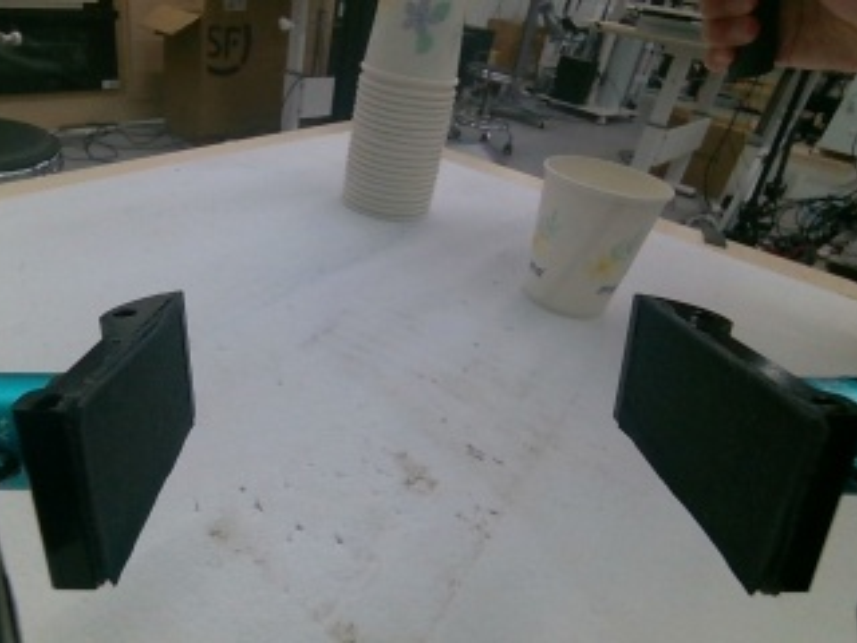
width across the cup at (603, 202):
0.06 m
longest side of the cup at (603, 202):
0.10 m
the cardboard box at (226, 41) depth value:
2.37 m
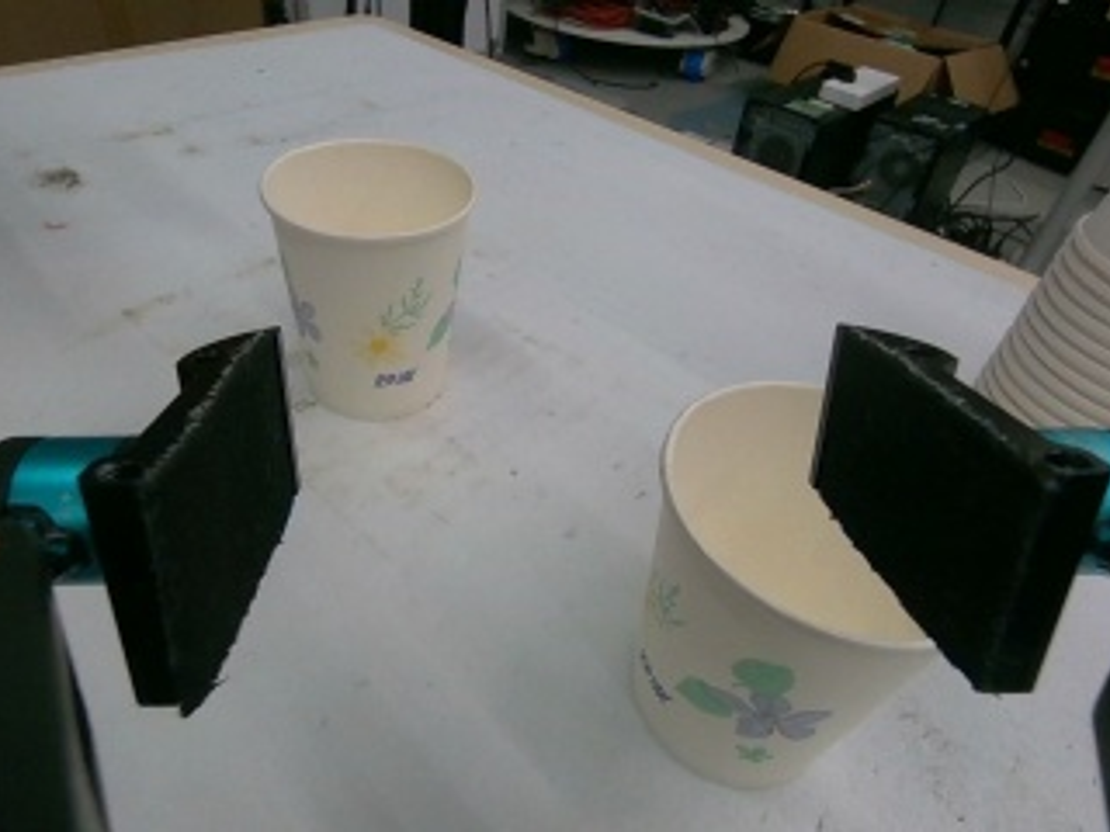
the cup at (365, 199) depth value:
0.28 m
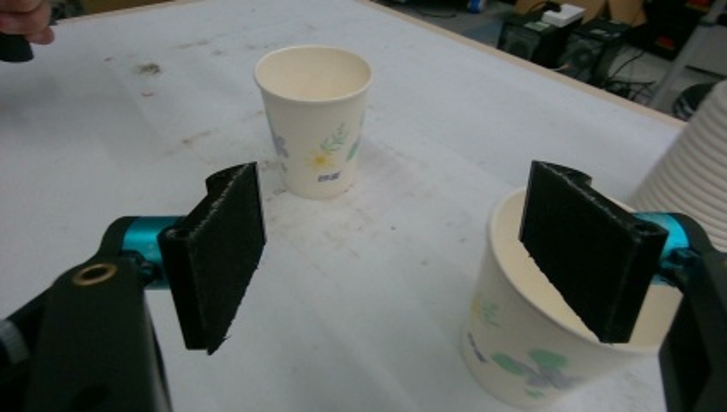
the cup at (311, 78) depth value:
0.25 m
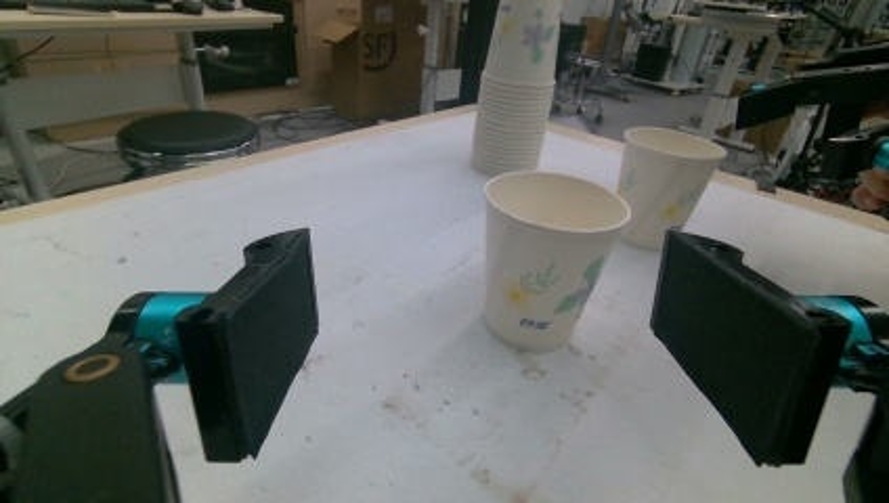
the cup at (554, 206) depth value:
0.26 m
